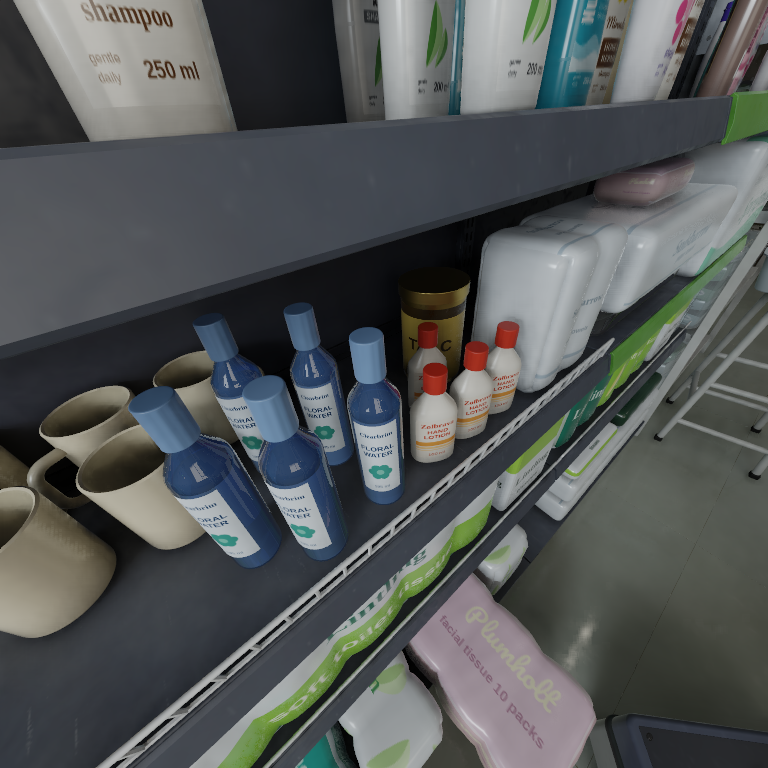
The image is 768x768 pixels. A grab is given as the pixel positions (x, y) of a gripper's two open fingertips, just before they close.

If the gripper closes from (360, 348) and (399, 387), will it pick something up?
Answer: Yes

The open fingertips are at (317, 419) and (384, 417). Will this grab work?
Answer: No

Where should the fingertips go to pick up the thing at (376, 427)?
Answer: [[340, 377], [399, 370]]

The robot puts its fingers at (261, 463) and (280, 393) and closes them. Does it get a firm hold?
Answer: Yes

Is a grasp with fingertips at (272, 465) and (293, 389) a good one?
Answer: Yes

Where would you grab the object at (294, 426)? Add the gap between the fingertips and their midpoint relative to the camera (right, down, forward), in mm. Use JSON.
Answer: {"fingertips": [[247, 440], [310, 418]], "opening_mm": 41, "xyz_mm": [-67, 29, 199]}

